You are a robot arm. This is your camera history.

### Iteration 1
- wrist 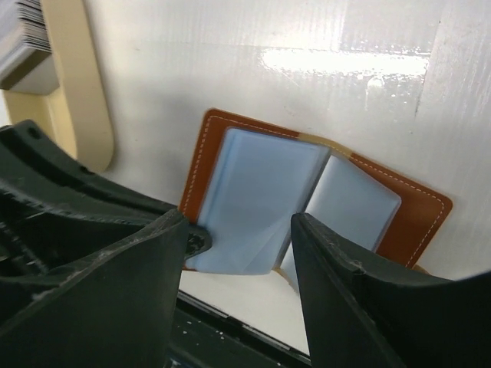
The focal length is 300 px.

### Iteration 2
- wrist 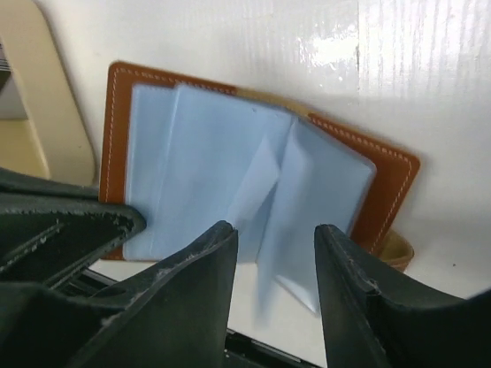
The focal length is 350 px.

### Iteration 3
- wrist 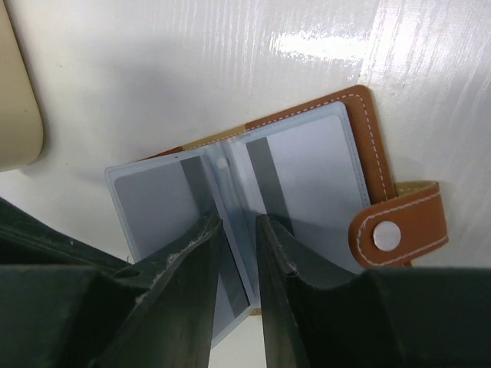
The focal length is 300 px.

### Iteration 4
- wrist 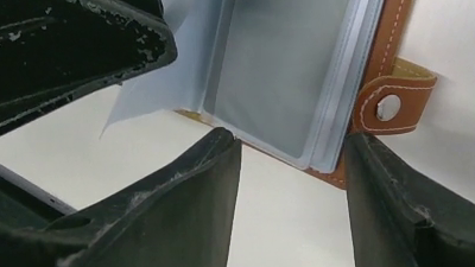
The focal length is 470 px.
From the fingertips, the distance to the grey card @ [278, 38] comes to 2.3 inches.
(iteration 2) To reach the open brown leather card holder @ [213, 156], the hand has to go left.
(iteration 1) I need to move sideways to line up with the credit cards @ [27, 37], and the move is 6.5 inches left.
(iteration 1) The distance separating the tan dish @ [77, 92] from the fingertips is 7.7 inches.
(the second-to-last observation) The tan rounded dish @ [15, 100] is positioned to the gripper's left.
